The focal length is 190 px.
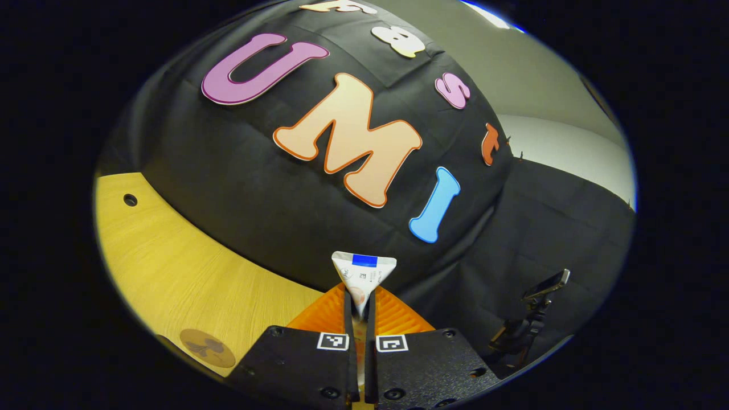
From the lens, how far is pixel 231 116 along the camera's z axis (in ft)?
0.954

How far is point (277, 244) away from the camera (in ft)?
1.404

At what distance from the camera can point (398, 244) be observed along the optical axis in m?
0.568

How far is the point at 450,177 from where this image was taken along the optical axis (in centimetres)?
59.0

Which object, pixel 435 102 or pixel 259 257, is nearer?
pixel 259 257

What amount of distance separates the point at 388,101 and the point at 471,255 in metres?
0.767

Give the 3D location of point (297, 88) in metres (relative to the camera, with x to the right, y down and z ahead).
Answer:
(-0.165, -0.335, 0.330)

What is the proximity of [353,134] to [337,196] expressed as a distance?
0.186 meters

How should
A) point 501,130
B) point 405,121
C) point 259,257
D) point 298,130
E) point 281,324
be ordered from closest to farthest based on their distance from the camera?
point 281,324, point 298,130, point 259,257, point 405,121, point 501,130

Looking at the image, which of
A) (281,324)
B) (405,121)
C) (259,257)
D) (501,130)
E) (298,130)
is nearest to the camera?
(281,324)

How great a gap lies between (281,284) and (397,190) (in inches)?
17.52

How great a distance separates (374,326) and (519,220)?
77.0 centimetres

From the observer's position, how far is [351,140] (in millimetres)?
431

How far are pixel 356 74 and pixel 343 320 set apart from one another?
575mm

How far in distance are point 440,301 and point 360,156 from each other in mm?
749

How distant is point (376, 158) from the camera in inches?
18.55

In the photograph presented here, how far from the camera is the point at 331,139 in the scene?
0.409 metres

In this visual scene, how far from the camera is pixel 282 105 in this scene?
333 mm

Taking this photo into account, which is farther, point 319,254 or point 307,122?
point 319,254

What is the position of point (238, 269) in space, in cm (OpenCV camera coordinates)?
(-30.6, 16.6, 34.1)

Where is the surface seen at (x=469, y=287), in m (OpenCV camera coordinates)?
(0.426, 0.363, 0.589)

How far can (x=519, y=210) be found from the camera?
1.818 feet
